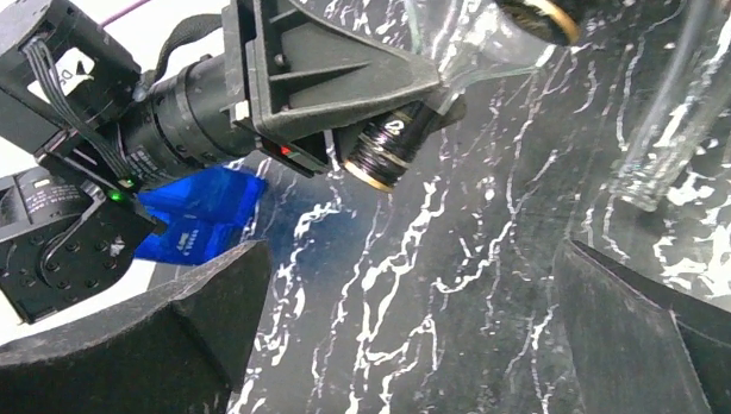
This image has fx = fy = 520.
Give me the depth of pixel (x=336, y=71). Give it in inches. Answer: roughly 9.6 inches
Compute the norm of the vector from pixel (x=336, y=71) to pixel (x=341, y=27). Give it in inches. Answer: roughly 1.0 inches
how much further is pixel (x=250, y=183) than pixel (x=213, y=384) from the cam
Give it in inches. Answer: roughly 18.1 inches
